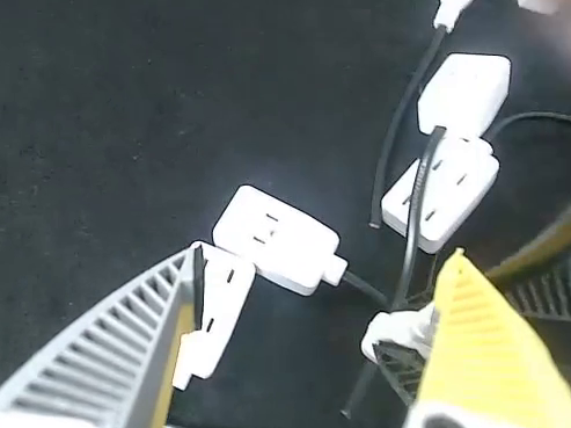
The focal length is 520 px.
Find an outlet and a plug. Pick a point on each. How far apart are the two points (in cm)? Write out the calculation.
Outlet: pixel (466, 165), depth ~ 23.3 cm
Plug: pixel (291, 246), depth ~ 22.0 cm
Gap across the image ~ 8.6 cm
Depth gap = 23.3 - 22.0 = 1.3 cm
Straight-line distance = sqrt(gap across the image**2 + depth gap**2) = sqrt(8.6**2 + 1.3**2) = 8.7 cm
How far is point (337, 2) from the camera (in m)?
0.298
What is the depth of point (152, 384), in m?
0.091
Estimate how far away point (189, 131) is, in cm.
26.1
